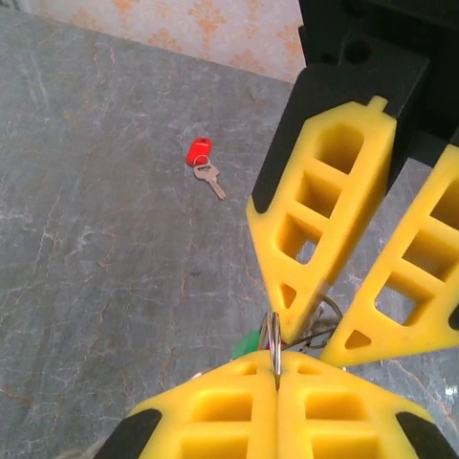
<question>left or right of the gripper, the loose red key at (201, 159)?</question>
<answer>left</answer>
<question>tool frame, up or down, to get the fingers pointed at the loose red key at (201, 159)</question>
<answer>down</answer>
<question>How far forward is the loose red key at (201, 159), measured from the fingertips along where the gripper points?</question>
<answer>331 mm</answer>
